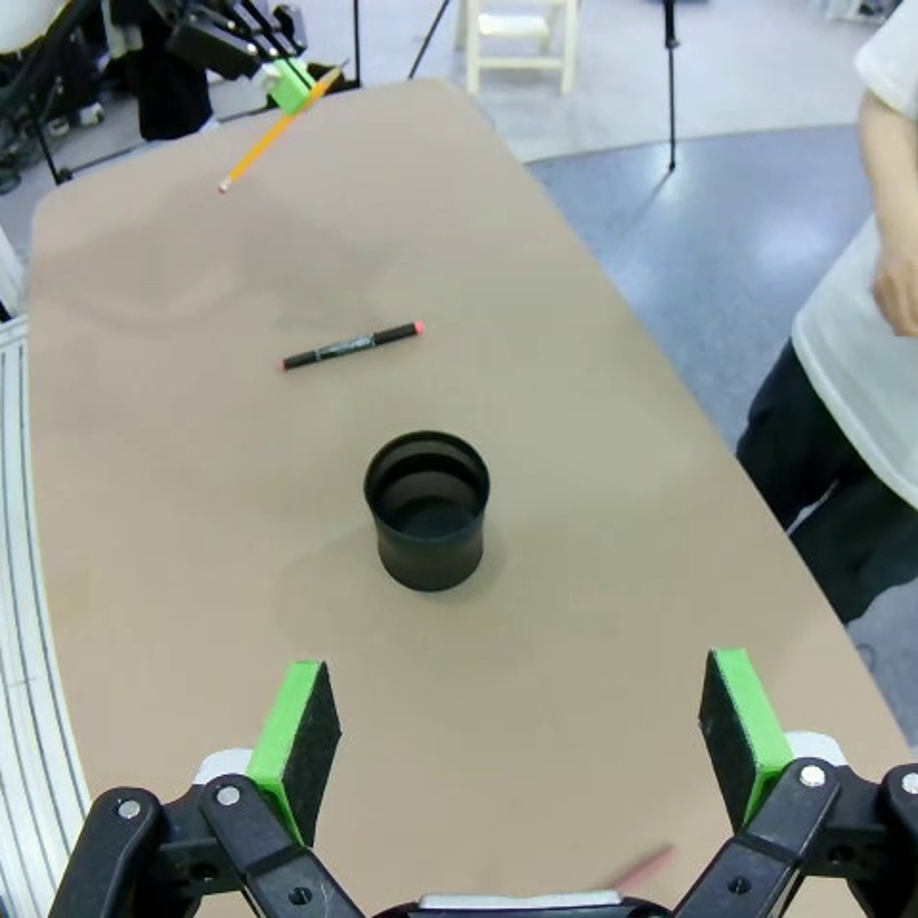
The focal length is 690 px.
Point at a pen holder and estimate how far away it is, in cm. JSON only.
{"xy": [427, 479], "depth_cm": 51.2}
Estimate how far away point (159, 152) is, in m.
0.774
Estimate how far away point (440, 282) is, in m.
0.676
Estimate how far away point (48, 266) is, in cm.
66.4
